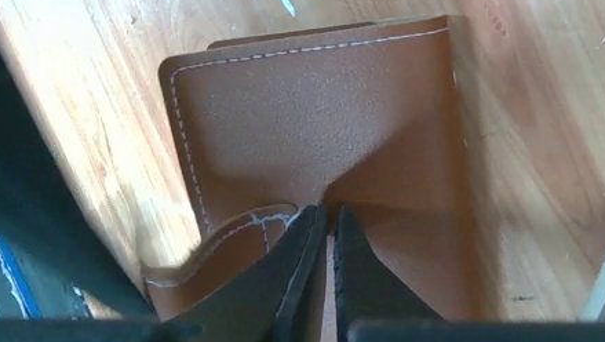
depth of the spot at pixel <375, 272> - 0.10 meters
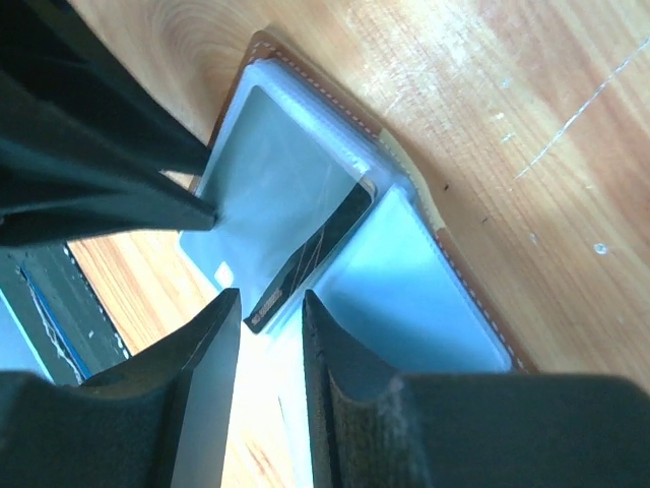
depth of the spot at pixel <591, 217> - 0.13 meters
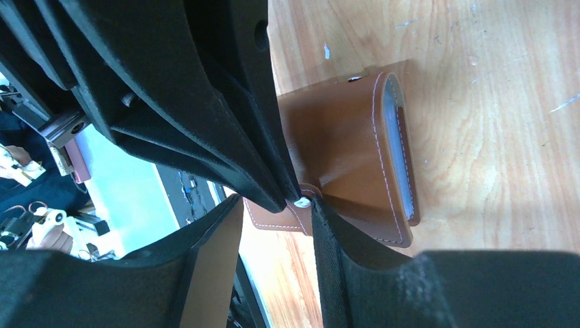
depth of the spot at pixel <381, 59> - 0.13 meters
